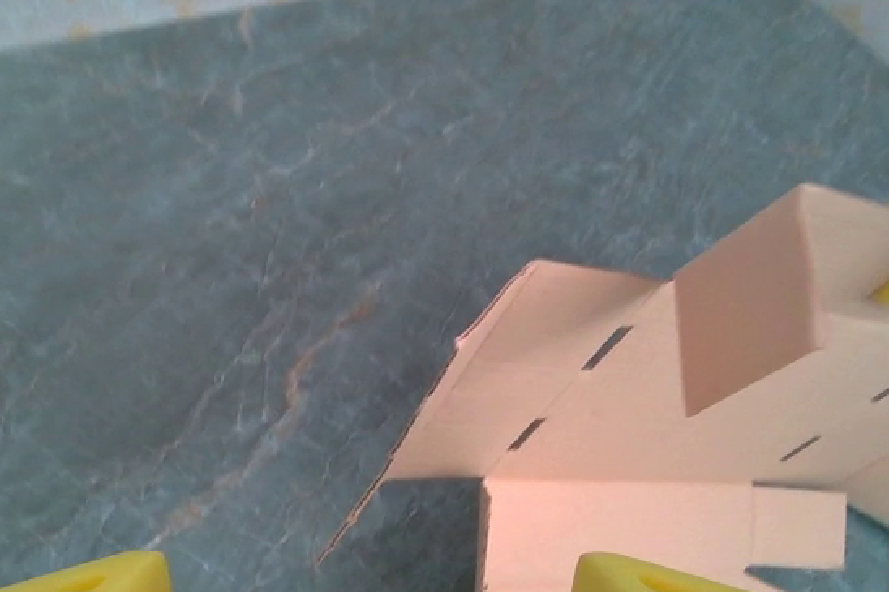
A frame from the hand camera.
How big is the gap between the gripper tips and the box at pixel (x=614, y=441), in centimetres? No need to be exact.
Roughly 17 cm
